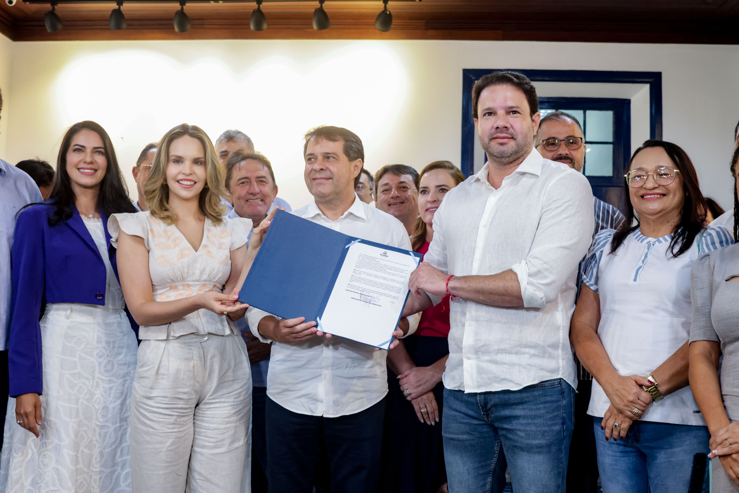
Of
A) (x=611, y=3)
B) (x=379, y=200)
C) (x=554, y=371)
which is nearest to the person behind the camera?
(x=554, y=371)

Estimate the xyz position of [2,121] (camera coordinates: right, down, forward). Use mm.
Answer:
(-3699, -1261, 5527)

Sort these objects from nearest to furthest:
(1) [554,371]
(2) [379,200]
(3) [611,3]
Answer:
(1) [554,371] < (2) [379,200] < (3) [611,3]

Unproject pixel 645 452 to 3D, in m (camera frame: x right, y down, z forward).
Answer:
(0.86, 0.64, 1.70)

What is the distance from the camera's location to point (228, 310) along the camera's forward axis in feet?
5.95

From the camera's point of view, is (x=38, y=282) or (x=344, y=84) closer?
(x=38, y=282)

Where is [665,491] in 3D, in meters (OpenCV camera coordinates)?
(0.88, 0.72, 1.62)

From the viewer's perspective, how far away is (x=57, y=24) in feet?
16.1

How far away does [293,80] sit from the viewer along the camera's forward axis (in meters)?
5.31

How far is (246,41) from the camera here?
17.5 ft

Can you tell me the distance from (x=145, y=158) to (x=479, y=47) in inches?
129

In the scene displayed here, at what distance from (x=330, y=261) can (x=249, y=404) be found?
2.04 feet

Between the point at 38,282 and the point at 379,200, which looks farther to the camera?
the point at 379,200

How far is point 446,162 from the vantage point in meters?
2.99

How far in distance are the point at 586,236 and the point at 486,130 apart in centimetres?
48

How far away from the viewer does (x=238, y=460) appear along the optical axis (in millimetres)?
1974

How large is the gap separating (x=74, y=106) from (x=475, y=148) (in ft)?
13.2

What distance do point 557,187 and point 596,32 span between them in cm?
417

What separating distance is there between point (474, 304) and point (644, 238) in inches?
25.4

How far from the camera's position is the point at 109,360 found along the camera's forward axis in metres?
2.09

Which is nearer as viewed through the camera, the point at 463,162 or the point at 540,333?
the point at 540,333

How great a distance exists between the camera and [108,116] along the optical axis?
215 inches

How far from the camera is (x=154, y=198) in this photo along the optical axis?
2.03m
